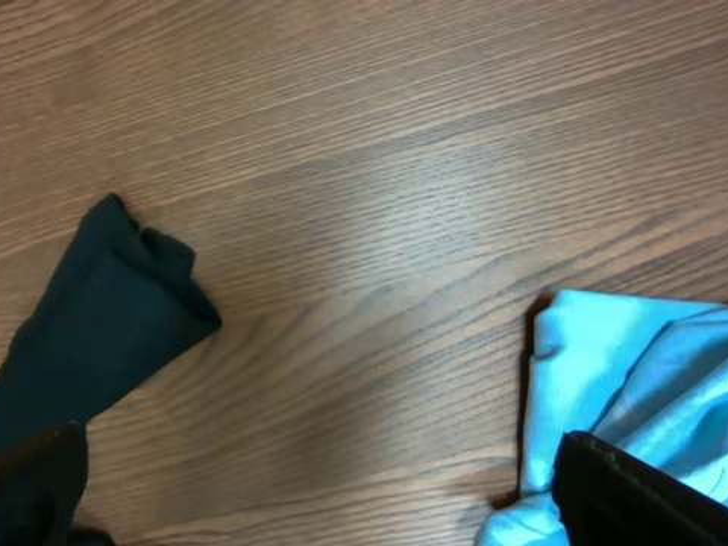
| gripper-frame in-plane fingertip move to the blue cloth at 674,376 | right: 0.211 m, then down: 0.112 m |
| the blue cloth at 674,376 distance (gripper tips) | 0.291 m |
